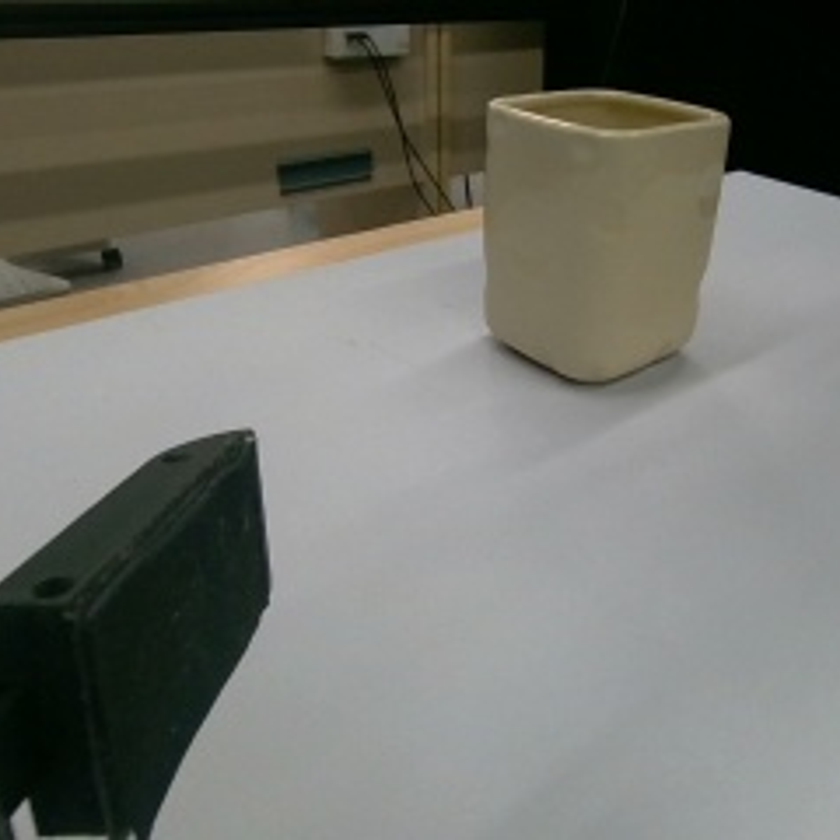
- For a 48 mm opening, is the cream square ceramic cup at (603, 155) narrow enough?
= no
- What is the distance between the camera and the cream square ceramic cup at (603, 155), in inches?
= 10.8
